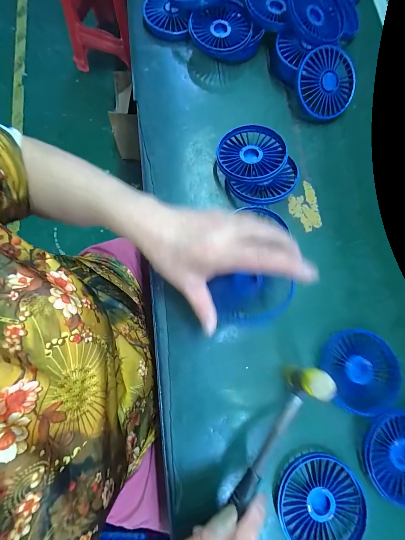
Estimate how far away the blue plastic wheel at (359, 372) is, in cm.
27.5
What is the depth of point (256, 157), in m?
0.313
